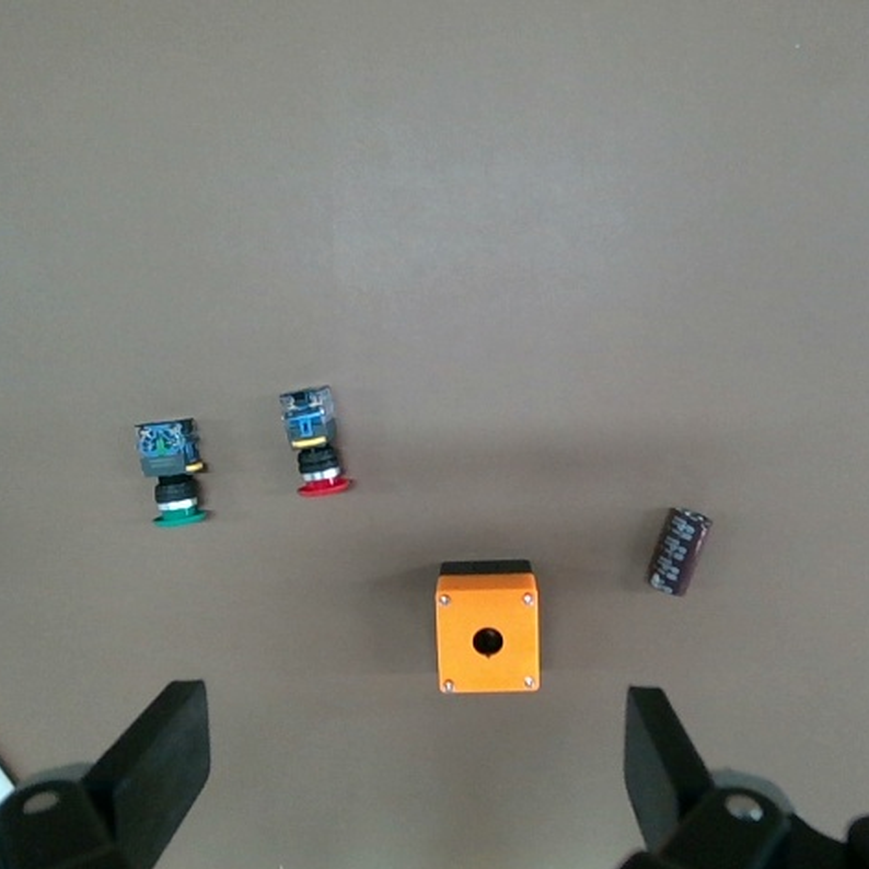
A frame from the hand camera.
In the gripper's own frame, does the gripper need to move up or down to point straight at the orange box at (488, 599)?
down
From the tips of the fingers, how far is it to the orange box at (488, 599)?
34.4 centimetres
